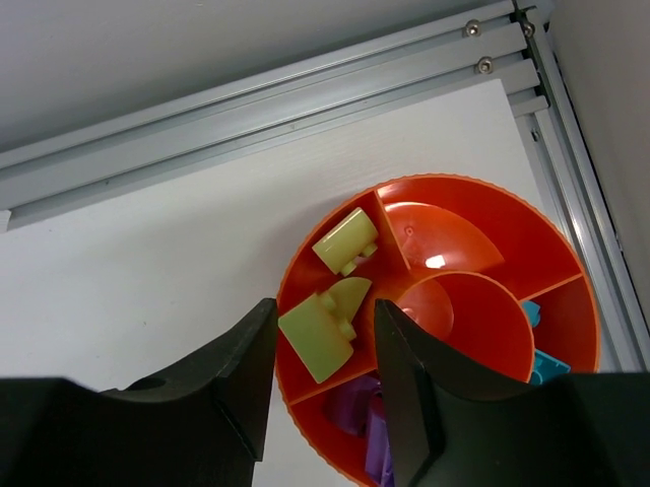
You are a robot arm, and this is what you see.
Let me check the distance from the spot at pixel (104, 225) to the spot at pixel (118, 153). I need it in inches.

Just about 2.2 in.

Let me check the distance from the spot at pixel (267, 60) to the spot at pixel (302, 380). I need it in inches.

Just about 9.4 in.

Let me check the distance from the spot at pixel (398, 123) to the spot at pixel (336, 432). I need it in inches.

Just about 7.9 in.

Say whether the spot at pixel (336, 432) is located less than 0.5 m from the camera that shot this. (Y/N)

Y

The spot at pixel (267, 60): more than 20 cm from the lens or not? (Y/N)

Y

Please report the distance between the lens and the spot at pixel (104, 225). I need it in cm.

26.8 cm from the camera.

